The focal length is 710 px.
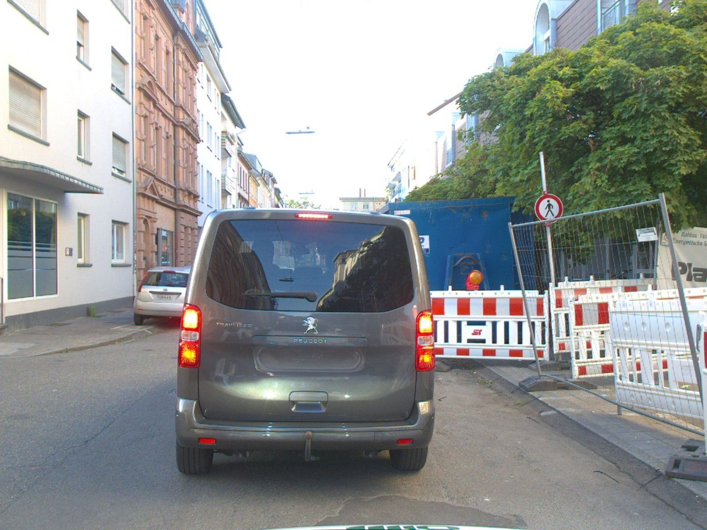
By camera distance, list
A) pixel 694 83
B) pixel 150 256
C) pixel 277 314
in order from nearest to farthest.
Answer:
pixel 277 314 < pixel 694 83 < pixel 150 256

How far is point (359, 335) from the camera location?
15.8 feet

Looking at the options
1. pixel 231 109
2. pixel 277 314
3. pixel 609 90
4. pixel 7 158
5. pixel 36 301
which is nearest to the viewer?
pixel 277 314

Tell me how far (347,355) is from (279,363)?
1.52 ft

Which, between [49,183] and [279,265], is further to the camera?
[49,183]

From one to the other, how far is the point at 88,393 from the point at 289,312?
15.9ft

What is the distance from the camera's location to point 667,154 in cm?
937

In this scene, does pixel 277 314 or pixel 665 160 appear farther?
pixel 665 160

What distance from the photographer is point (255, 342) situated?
4.75 meters

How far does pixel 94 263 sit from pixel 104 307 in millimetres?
1573

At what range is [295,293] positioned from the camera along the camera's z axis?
15.8ft

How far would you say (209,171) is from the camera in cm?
4433

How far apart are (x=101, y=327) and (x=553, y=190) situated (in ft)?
37.3

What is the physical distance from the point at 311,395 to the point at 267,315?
1.93 feet

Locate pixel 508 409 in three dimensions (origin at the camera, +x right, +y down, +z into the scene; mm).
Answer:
(1710, 1521, 7856)

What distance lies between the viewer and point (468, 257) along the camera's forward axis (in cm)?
1209

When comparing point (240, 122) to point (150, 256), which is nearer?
point (150, 256)

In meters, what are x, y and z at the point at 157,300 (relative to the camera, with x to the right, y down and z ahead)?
(-4.90, 0.86, 17.87)

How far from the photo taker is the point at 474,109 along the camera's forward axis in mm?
12704

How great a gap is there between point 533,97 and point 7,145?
11441 mm

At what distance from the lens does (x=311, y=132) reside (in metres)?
32.8

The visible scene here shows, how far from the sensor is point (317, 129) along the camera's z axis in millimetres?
32948

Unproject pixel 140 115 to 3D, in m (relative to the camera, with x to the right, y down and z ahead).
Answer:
(-7.99, -5.33, 26.91)
